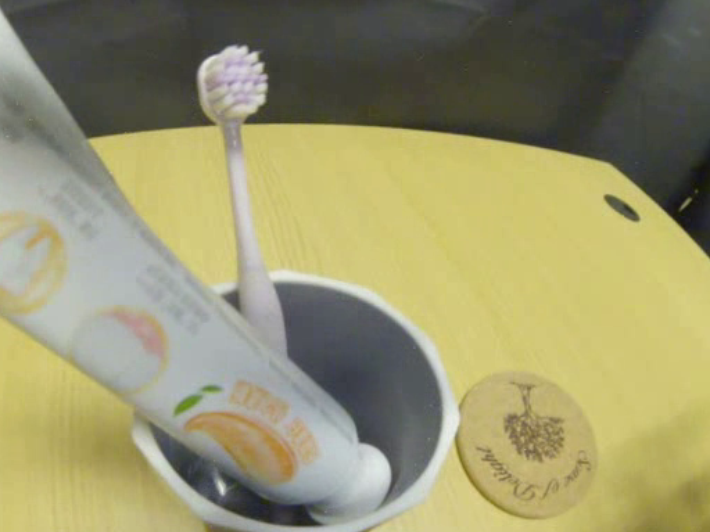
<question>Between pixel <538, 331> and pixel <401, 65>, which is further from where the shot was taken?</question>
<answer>pixel <401, 65></answer>
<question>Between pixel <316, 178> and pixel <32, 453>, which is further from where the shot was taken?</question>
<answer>pixel <316, 178></answer>
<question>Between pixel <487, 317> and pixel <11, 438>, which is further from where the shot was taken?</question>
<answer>pixel <487, 317></answer>
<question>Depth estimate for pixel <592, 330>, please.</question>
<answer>28 cm</answer>
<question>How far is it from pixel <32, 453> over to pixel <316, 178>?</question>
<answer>29 cm</answer>
